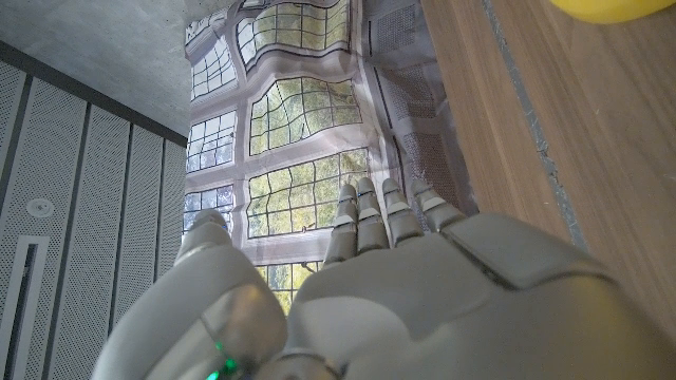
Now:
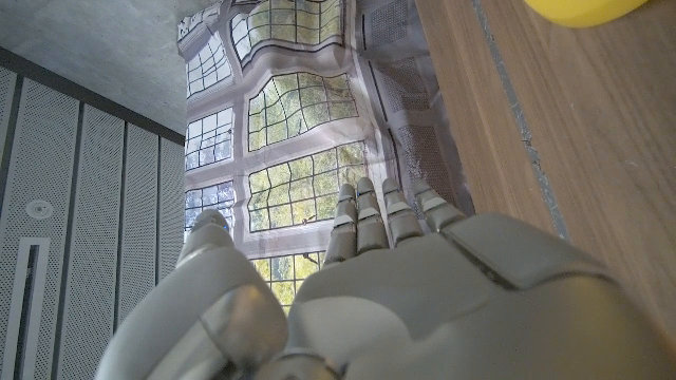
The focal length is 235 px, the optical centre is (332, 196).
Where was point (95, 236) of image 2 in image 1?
[95, 238]
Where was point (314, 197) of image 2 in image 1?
[314, 204]
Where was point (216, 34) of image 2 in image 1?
[222, 38]
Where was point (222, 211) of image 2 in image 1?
[221, 215]
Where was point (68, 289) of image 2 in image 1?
[64, 290]
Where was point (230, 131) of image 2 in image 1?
[232, 134]
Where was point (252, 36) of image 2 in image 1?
[258, 40]
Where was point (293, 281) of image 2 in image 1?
[290, 291]
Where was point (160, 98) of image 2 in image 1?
[166, 101]
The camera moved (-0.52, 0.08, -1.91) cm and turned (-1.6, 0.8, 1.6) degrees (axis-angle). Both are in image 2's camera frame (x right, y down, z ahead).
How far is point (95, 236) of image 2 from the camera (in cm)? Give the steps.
Match in image 1: (95, 238)
Lens distortion: small
With the camera's turn undone = (95, 238) rotated by (1.6, -0.8, -1.6) degrees = (91, 239)
Shift in x = 91 - 95 = -4 px, too small to triangulate
Depth by eye ~ 111.0 cm
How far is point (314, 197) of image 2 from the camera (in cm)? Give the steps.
Match in image 1: (314, 204)
Lens distortion: small
With the camera's turn undone = (314, 204) rotated by (1.6, -0.8, -1.6) degrees = (311, 198)
Shift in x = 311 - 314 = -3 px, too small to triangulate
Depth by eye ~ 57.4 cm
